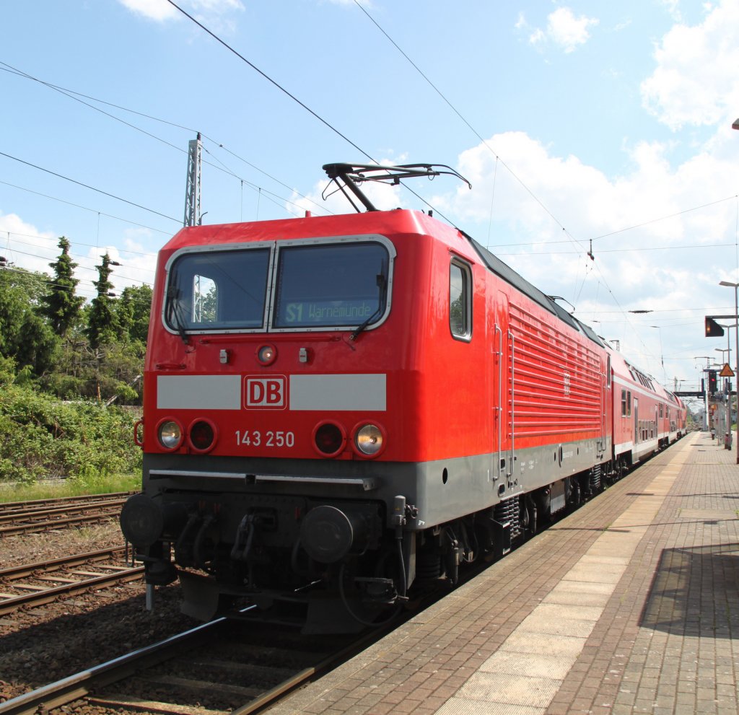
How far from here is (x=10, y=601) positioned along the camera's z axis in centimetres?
694

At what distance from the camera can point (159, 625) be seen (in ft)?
21.5

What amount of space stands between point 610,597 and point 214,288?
14.3ft

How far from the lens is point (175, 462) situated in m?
6.16

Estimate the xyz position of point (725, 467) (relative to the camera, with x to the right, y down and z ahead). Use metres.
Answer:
(12.74, 3.95, 27.23)

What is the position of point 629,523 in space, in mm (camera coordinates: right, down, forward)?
(4024, 2567, 11773)

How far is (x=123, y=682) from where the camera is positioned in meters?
5.12

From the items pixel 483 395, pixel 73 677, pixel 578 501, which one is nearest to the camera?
pixel 73 677

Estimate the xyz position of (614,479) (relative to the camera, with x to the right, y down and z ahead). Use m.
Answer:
(6.49, 3.23, 20.16)

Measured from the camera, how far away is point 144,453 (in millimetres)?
6383

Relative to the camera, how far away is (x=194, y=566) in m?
5.87

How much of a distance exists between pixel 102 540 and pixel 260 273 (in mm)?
6392

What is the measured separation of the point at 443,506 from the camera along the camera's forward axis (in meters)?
5.84

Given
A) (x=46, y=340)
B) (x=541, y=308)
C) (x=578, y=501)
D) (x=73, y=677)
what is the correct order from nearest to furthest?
(x=73, y=677) < (x=541, y=308) < (x=578, y=501) < (x=46, y=340)

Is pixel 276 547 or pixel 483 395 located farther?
pixel 483 395

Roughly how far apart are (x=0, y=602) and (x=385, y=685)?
13.9 feet

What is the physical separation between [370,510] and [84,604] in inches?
137

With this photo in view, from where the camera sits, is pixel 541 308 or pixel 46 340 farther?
pixel 46 340

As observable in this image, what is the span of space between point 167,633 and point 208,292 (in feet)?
9.45

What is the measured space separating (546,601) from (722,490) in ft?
45.9

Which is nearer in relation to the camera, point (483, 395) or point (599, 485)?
point (483, 395)

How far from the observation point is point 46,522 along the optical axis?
39.2 ft

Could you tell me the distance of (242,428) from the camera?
5.94 m
